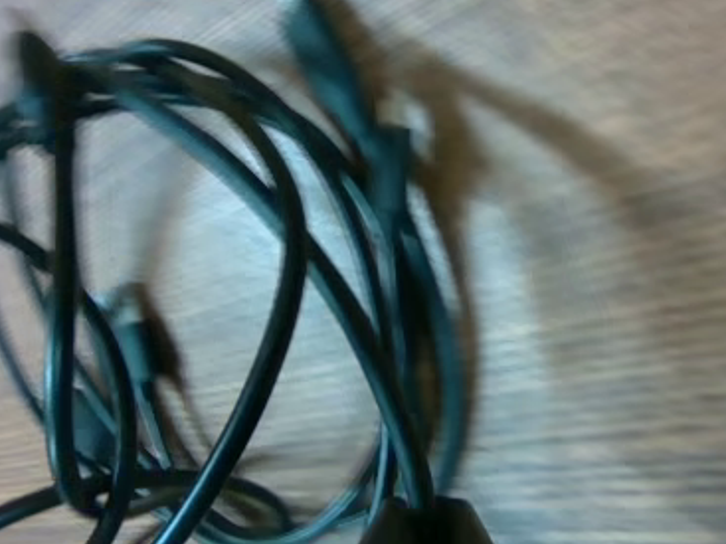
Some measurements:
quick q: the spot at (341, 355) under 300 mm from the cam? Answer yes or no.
Yes.
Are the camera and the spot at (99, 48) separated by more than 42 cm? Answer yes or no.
No.
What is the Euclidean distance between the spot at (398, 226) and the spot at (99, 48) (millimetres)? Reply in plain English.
The straight-line distance between the spot at (398, 226) and the spot at (99, 48) is 116 mm.
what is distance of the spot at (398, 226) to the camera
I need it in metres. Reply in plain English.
The depth of the spot at (398, 226) is 0.132 m.
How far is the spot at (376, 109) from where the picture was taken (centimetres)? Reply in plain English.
Looking through the camera, the spot at (376, 109) is about 14.0 cm away.
